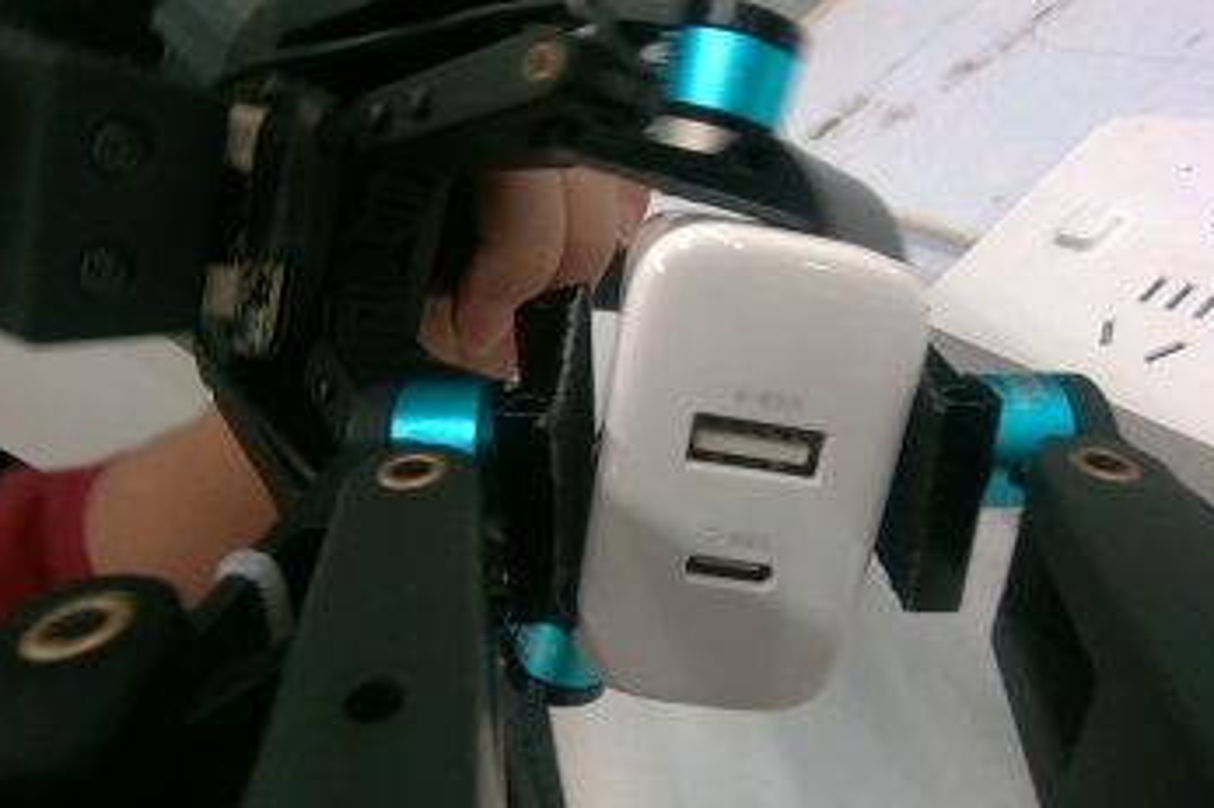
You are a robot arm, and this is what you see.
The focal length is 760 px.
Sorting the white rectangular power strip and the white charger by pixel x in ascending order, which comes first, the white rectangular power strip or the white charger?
the white charger
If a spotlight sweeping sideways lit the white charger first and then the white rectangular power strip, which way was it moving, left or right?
right
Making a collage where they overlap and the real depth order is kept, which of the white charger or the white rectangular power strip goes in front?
the white charger
